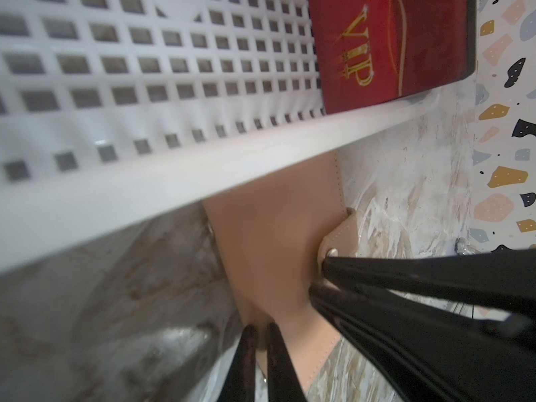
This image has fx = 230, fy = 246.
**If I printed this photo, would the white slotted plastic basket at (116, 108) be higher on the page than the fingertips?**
yes

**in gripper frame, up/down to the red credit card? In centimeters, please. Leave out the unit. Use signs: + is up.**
+10.2

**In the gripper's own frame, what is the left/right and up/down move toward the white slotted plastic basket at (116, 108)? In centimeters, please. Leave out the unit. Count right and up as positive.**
[-4.2, +8.3]

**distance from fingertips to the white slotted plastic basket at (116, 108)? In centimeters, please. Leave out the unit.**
9.4

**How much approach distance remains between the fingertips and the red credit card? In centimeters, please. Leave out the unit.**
5.4

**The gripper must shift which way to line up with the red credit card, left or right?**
right

